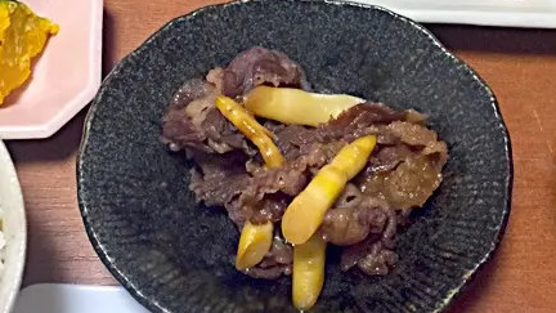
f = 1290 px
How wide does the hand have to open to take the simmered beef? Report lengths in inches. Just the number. 3.7
